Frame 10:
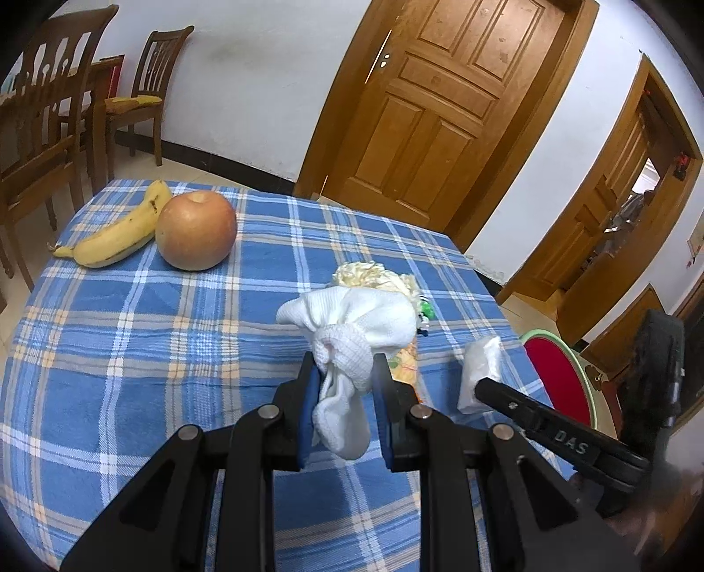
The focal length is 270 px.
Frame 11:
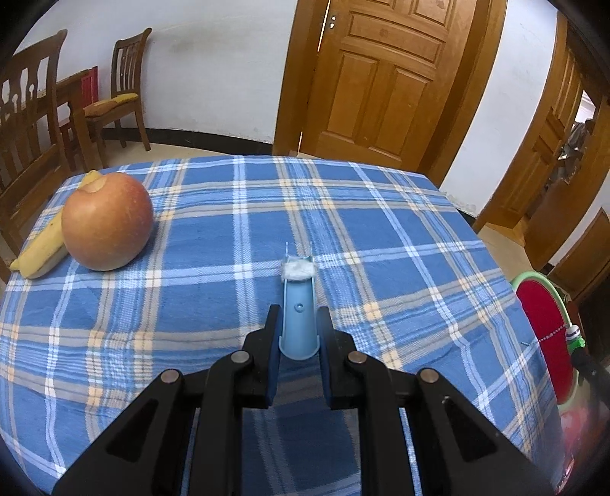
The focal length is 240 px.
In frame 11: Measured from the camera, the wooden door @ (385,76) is 97.3 cm away.
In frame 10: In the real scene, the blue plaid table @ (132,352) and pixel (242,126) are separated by 145.2 cm, point to point.
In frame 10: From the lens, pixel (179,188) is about 27.3 cm away.
